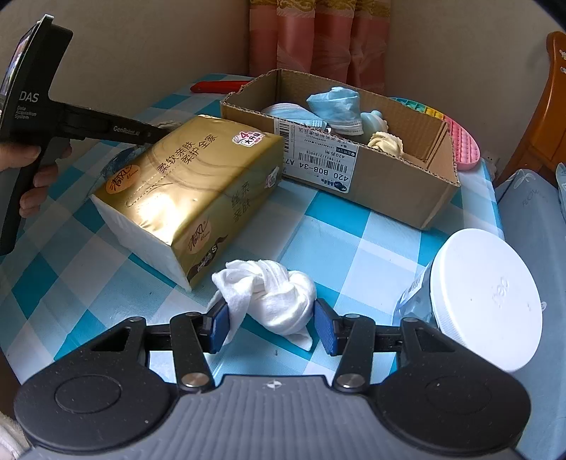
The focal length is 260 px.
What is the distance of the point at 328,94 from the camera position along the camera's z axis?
227 millimetres

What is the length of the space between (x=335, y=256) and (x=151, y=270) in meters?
0.147

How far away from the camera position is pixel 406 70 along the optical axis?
29.76 inches

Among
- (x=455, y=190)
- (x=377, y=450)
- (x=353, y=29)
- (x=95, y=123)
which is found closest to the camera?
(x=377, y=450)

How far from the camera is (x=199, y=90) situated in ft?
1.288

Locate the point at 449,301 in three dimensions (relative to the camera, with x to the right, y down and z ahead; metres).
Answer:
(0.090, 0.030, 0.111)

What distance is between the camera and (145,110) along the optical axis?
36.4 centimetres

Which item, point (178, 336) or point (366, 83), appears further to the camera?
point (366, 83)

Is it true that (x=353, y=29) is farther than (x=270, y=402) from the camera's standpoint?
Yes

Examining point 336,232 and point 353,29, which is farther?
point 353,29

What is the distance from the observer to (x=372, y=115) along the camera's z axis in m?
0.260

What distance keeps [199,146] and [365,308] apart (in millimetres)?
175

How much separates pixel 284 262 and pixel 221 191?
74 mm

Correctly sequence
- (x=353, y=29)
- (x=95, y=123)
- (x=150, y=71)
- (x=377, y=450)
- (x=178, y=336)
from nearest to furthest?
1. (x=377, y=450)
2. (x=178, y=336)
3. (x=95, y=123)
4. (x=150, y=71)
5. (x=353, y=29)

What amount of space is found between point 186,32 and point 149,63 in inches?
4.05

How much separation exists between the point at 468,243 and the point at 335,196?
13.8cm

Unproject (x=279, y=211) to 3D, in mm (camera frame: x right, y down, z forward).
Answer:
(5, -28, 233)

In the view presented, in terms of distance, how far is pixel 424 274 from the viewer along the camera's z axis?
0.146 m

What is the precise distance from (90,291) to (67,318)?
0.033m

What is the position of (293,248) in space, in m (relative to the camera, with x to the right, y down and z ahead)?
(0.015, 0.004, 0.211)

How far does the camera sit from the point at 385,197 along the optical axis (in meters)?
0.218

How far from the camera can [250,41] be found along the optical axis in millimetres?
499

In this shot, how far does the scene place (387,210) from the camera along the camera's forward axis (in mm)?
227
